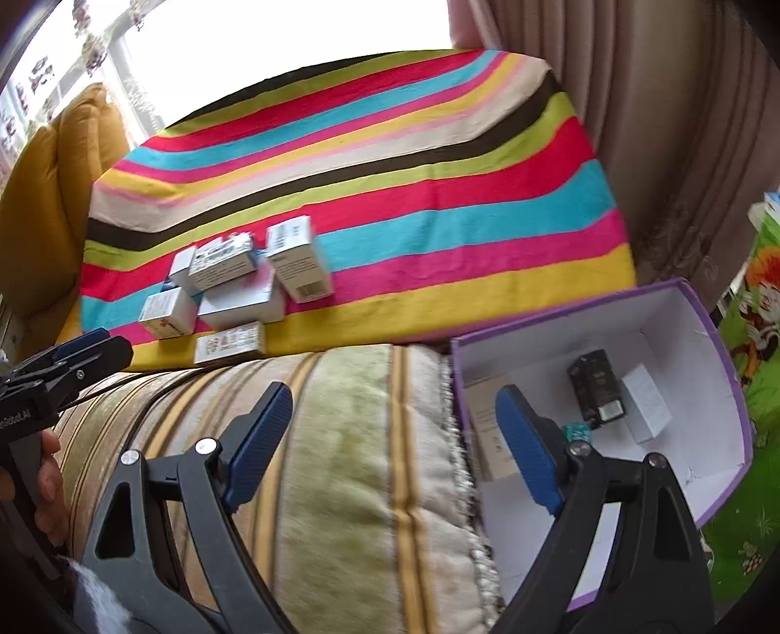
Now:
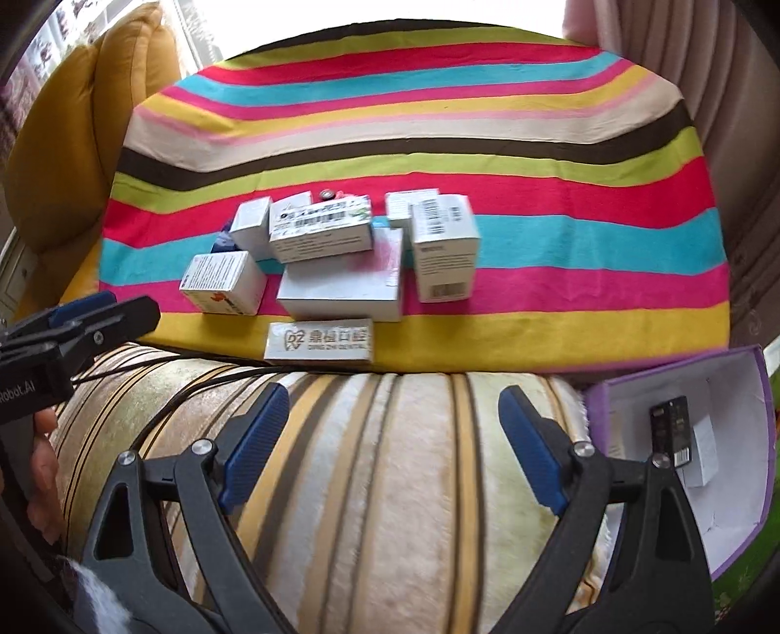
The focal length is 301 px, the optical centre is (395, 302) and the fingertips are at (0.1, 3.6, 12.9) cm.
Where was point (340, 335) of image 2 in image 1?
[239, 336]
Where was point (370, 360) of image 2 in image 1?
[261, 350]
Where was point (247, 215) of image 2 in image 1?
[181, 261]
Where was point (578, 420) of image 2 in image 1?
[435, 379]
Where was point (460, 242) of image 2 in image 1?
[295, 250]
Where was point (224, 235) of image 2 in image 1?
[170, 279]
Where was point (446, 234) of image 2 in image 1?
[286, 246]
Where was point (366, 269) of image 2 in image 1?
[252, 284]
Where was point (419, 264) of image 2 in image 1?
[278, 273]
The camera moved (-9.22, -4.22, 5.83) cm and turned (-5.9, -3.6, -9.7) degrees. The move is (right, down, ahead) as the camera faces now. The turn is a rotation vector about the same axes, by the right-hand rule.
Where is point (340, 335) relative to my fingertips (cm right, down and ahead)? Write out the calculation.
In image 1: (239, 336)
Lens distortion: too large to triangulate
Depth ~ 20.3 cm
Right of the camera = (x - centre x) * depth / focal length = (340 - 395) * 20.3 / 301 = -3.7 cm
Down from the camera = (y - centre y) * depth / focal length = (335 - 302) * 20.3 / 301 = 2.2 cm
From the fingertips = (right, down, depth) - fingertips = (-3.7, 2.2, 20.3) - (0.1, 3.6, 12.9) = (-3.8, -1.4, 7.4) cm
Would closing now pinch that exact spot? no
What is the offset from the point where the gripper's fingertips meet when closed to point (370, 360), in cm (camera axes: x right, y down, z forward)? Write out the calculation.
In image 1: (261, 350)
Lens distortion: too large to triangulate
Depth ~ 19.7 cm
Right of the camera = (x - centre x) * depth / focal length = (370 - 395) * 19.7 / 301 = -1.6 cm
Down from the camera = (y - centre y) * depth / focal length = (360 - 302) * 19.7 / 301 = 3.8 cm
From the fingertips = (right, down, depth) - fingertips = (-1.6, 3.8, 19.7) - (0.1, 3.6, 12.9) = (-1.7, 0.2, 6.8) cm
Would closing now pinch that exact spot? no
